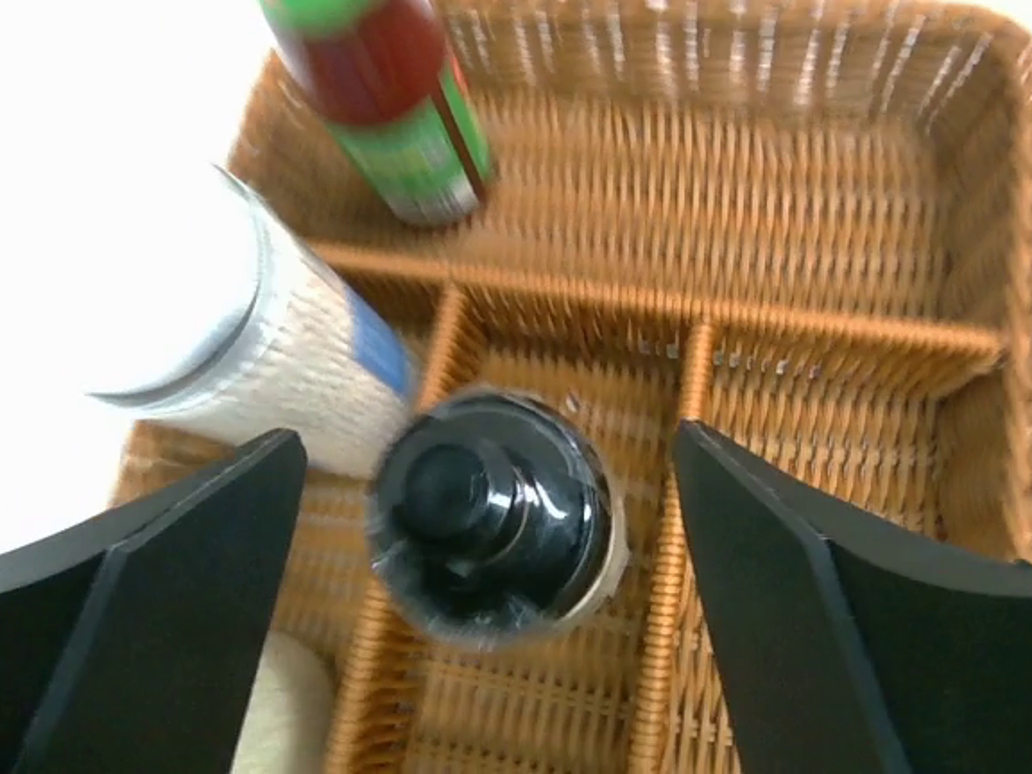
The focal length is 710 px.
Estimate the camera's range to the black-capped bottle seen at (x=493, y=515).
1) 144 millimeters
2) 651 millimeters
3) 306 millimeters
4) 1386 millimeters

1)

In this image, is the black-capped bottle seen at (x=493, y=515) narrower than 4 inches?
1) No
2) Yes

2)

